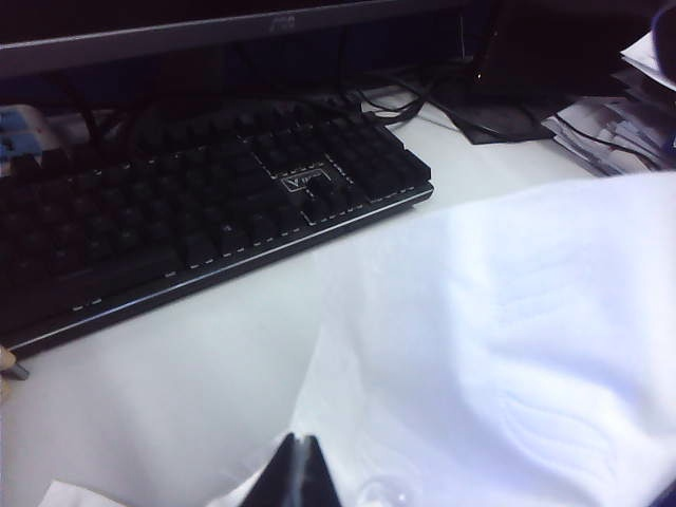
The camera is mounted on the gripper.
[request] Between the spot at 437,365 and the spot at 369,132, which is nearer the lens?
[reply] the spot at 437,365
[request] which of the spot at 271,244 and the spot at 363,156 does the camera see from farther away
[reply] the spot at 363,156
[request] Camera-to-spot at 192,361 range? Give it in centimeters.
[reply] ~27.0 centimeters
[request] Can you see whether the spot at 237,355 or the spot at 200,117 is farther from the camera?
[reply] the spot at 200,117
